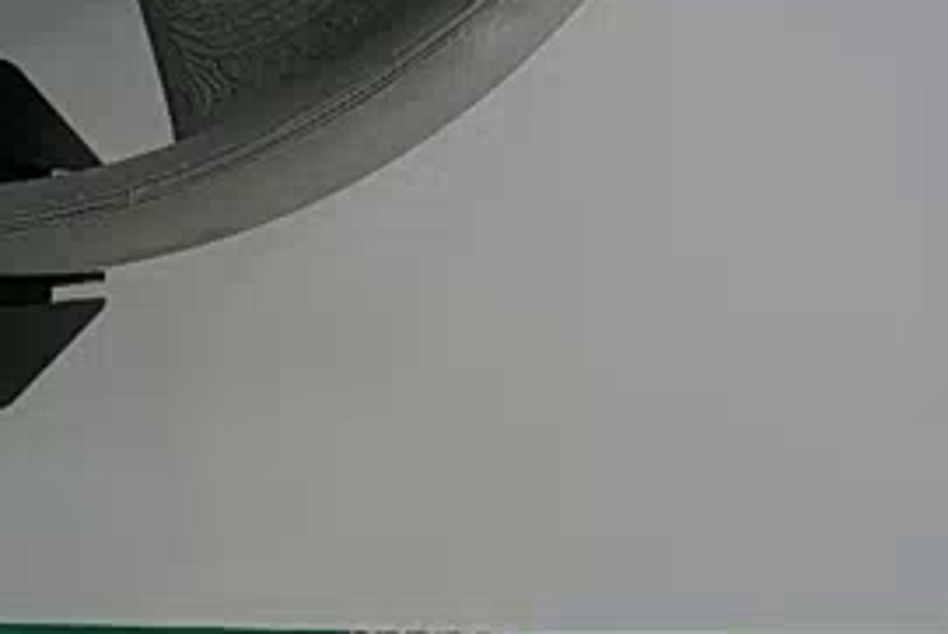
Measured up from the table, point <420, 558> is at 0.0 cm.
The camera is 29.0 cm above the table.
